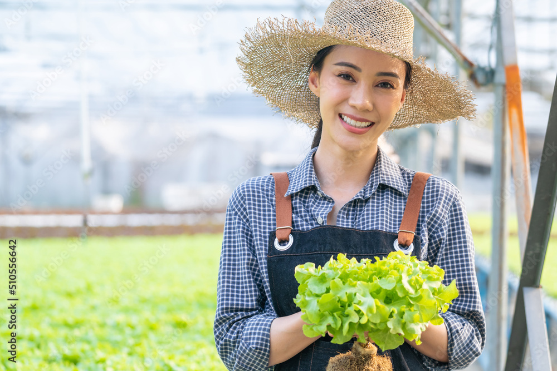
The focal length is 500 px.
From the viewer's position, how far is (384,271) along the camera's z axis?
3.36 feet

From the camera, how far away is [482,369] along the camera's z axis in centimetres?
421

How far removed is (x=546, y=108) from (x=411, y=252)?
2055 cm

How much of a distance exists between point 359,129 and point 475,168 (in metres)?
21.2

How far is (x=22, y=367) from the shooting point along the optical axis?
284cm

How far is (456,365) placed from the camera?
1333mm

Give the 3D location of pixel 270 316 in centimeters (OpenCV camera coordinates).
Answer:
(-2, 36, 136)

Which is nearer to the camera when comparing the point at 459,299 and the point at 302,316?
the point at 302,316

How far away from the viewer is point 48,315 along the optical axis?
4406 mm

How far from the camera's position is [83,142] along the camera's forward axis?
1157cm

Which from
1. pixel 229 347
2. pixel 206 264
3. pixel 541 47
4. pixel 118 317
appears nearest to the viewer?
pixel 229 347

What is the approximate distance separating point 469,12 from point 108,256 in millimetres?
7697

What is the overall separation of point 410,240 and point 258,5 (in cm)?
1193

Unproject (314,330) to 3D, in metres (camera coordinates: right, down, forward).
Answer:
(0.08, 0.30, 1.02)

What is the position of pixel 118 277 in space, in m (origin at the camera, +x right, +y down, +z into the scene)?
(-2.08, 1.21, 6.48)

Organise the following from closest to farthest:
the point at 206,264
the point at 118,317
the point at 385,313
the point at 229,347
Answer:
the point at 385,313
the point at 229,347
the point at 118,317
the point at 206,264

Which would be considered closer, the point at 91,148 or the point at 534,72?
the point at 534,72

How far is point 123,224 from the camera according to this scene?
41.3ft

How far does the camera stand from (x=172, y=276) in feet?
22.2

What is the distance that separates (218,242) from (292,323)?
9.73 metres

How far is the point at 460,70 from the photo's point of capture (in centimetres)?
439

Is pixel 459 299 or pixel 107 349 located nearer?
pixel 459 299

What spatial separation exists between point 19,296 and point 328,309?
5059 millimetres
